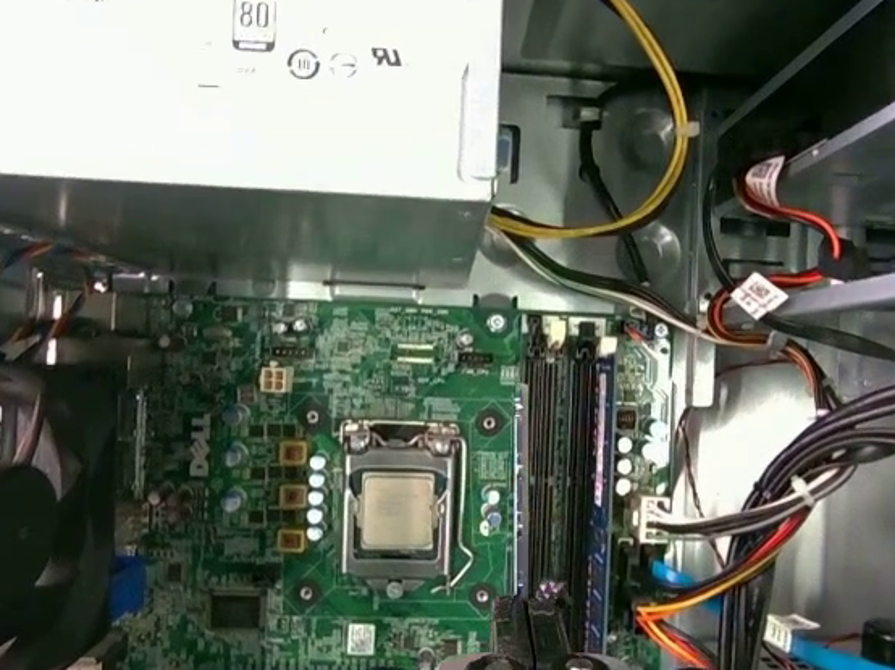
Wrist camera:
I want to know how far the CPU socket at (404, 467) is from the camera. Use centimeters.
26.8
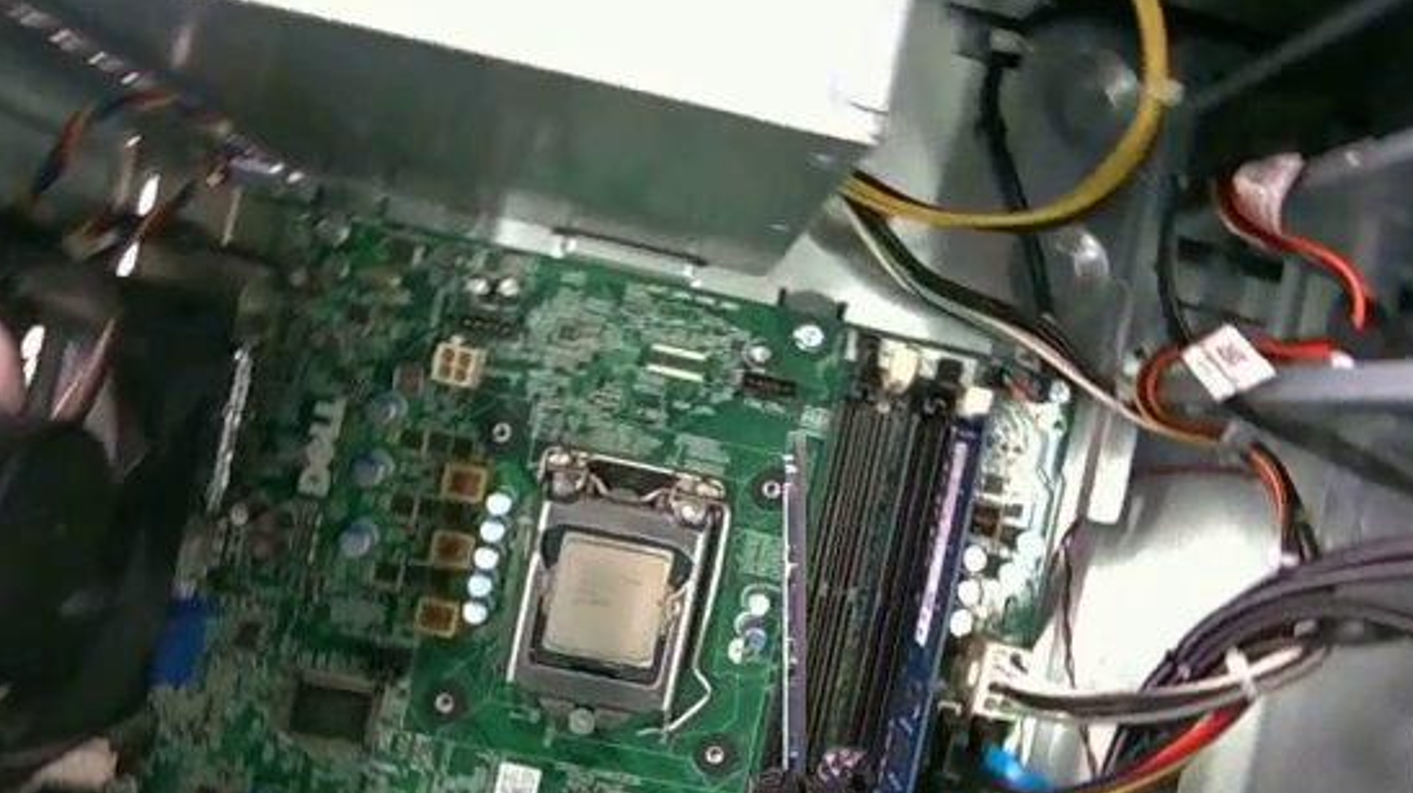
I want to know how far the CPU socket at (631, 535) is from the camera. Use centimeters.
27.5
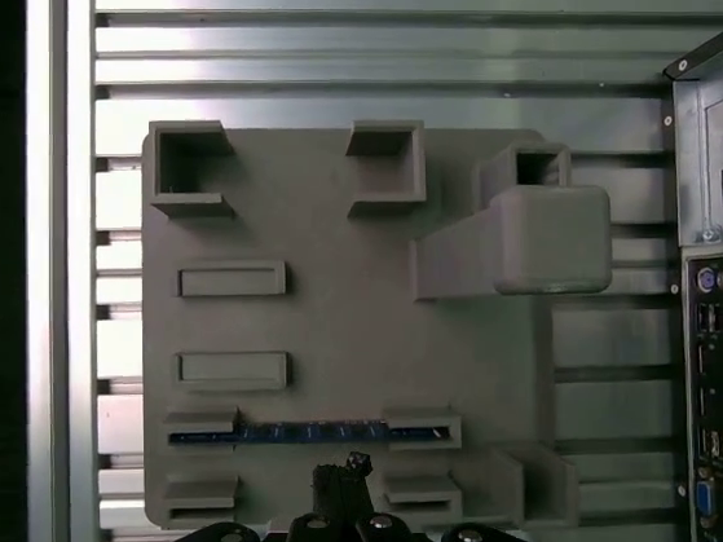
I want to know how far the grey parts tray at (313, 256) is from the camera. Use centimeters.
27.0
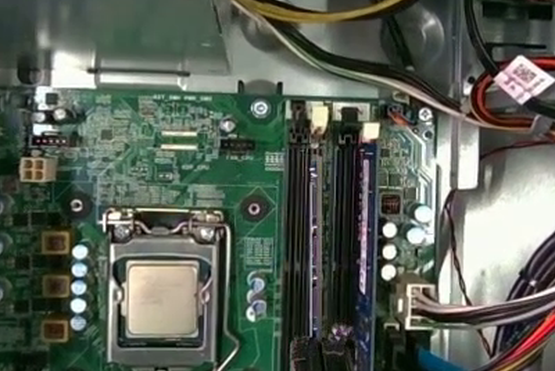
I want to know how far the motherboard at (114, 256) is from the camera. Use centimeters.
22.7
